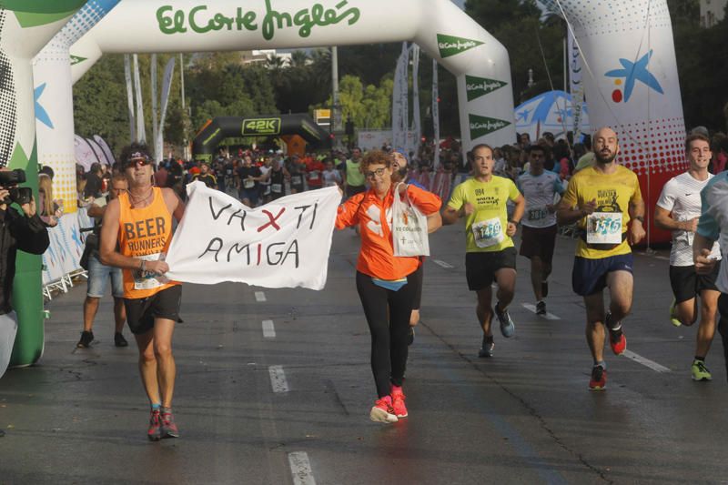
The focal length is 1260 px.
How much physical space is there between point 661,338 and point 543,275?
235cm

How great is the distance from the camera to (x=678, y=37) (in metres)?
50.0

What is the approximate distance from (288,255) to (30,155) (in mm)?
3634

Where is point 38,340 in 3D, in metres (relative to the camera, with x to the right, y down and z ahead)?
(-2.95, 0.89, 11.44)

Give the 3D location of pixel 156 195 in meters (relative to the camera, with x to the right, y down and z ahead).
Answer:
(-1.33, -0.30, 8.12)

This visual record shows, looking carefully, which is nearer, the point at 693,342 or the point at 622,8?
the point at 693,342

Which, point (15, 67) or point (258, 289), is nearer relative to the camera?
point (15, 67)

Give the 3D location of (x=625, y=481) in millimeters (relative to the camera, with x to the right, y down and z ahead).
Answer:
(1359, 1244, 6551)

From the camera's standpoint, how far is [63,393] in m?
10.0

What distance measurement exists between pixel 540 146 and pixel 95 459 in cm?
804

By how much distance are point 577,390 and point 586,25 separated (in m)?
12.7

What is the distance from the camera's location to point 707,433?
767 centimetres

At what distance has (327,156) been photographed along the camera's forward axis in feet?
136

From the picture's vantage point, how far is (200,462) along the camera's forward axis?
288 inches

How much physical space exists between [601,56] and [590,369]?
1161 cm

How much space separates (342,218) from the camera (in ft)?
28.8

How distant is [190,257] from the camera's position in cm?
833

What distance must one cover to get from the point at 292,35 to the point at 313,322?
40.6 feet

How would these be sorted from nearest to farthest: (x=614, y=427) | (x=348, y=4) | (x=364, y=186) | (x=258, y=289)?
(x=614, y=427), (x=258, y=289), (x=348, y=4), (x=364, y=186)

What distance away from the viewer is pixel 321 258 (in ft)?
29.1

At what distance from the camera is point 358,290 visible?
8609 mm

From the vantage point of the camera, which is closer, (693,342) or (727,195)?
(727,195)

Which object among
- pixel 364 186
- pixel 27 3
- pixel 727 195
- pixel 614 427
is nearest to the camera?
pixel 727 195
